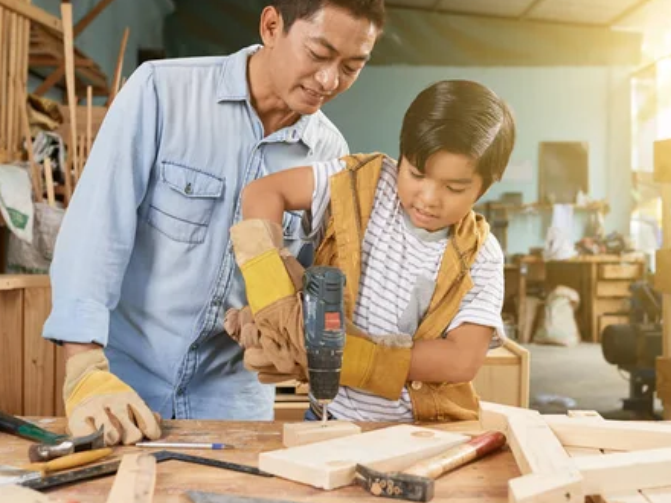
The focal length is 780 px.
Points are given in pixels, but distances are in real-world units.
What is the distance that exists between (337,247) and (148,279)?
50 cm

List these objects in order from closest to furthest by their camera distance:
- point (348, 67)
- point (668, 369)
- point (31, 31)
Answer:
point (348, 67) → point (668, 369) → point (31, 31)

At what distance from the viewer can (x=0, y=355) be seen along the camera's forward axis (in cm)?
331

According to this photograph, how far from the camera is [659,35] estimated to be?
10.3m

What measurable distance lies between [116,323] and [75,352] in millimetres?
296

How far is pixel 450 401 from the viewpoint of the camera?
164 cm

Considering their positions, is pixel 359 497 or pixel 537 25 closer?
pixel 359 497

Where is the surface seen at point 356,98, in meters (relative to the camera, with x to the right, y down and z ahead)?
(0.28, -2.04, 10.42)

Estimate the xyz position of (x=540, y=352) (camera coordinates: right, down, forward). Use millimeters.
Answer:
(2177, 1076, 8238)

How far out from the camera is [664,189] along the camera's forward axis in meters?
3.52

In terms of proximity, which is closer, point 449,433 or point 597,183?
point 449,433

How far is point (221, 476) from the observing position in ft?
3.94

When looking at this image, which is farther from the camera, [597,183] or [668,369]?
[597,183]

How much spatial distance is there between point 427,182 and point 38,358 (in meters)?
2.32

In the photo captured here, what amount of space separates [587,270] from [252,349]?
8420 mm

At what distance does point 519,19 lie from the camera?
10.5 metres

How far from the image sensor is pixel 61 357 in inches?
132

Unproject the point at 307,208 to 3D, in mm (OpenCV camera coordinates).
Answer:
(-62, -96, 1728)

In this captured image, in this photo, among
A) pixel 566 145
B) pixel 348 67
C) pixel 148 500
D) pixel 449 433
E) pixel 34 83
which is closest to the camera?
pixel 148 500

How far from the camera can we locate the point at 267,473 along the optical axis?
1.19m

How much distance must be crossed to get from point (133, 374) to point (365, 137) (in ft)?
28.6

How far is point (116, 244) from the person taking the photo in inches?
67.8

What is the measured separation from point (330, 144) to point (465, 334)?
2.40ft
